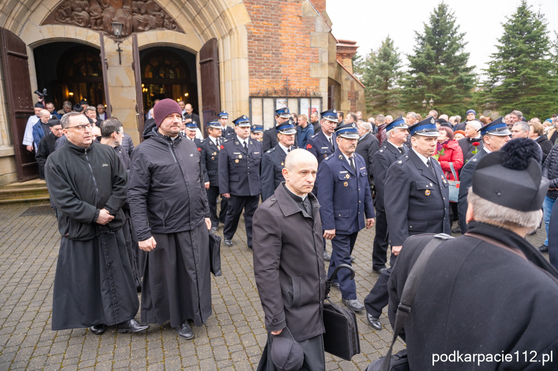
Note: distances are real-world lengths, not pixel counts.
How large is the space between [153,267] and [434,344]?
292 centimetres

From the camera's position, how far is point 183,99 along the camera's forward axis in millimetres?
16875

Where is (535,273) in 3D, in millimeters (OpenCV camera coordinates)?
(877, 301, 1305)

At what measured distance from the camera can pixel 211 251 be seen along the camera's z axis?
404cm

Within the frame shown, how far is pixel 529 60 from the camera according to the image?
84.6 ft

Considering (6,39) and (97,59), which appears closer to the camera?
(6,39)

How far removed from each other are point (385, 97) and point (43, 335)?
35.9 metres

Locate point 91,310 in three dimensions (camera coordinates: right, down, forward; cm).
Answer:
(-189, 126, 385)

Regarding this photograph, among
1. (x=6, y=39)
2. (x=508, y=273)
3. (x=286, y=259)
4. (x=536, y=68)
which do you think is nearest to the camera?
(x=508, y=273)

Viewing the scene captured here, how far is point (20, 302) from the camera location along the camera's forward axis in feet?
15.3

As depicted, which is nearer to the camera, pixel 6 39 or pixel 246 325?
pixel 246 325

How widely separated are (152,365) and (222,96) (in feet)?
30.8

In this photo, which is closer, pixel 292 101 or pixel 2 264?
pixel 2 264

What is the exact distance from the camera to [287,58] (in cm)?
1147

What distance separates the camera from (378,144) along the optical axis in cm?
771

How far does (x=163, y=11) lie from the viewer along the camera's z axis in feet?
39.1

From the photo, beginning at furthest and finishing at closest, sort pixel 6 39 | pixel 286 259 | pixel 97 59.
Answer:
1. pixel 97 59
2. pixel 6 39
3. pixel 286 259

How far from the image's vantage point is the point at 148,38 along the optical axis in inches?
463

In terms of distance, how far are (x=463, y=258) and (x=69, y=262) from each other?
11.9ft

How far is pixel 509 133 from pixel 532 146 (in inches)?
146

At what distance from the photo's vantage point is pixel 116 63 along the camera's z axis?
471 inches

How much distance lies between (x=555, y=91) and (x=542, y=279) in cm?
2961

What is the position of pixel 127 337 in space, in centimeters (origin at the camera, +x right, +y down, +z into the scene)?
(-155, 155, 389)
